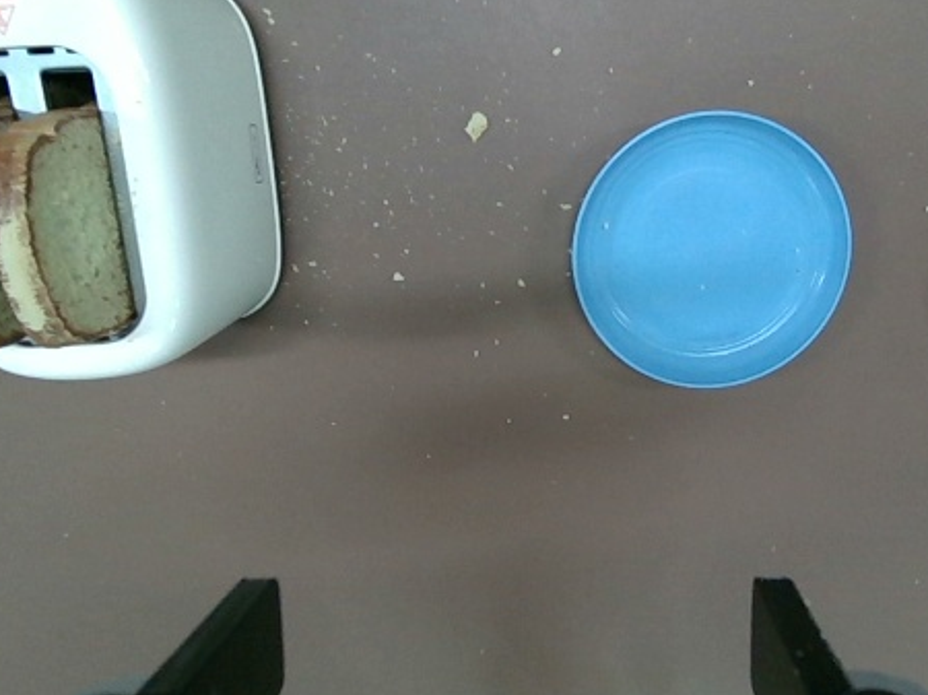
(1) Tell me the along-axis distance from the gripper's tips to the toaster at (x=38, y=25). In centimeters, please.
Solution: Approximately 23.5 centimeters.
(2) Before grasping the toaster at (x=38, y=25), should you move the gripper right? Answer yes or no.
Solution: No.
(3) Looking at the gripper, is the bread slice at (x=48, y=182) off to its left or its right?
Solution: Left.
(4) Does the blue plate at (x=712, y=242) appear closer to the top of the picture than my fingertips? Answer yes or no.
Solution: Yes.
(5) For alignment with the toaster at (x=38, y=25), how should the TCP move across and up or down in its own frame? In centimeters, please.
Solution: Left by 24.8 centimeters; up by 17.2 centimeters.
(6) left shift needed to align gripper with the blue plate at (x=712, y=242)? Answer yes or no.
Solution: No.
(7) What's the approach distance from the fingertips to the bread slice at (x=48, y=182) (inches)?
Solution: Approximately 7.7 inches.
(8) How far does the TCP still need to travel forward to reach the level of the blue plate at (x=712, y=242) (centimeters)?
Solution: Approximately 42.6 centimeters.
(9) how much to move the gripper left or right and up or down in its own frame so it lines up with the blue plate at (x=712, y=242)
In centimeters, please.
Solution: Right by 11.4 centimeters; up by 6.3 centimeters.
